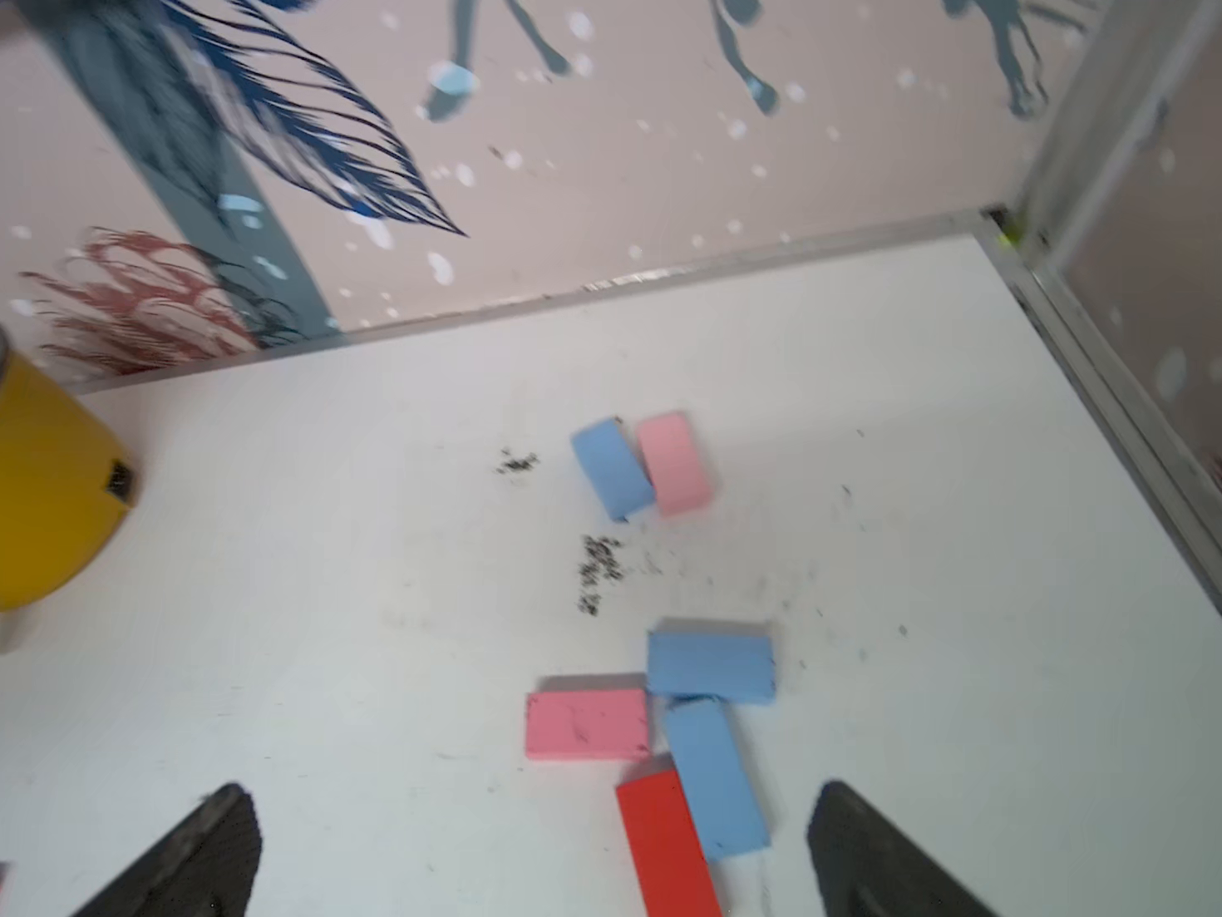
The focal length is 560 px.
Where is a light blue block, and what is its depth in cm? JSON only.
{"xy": [728, 819], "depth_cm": 24.5}
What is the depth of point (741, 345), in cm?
39.3
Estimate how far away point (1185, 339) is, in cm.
32.9
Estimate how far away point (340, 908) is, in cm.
27.0
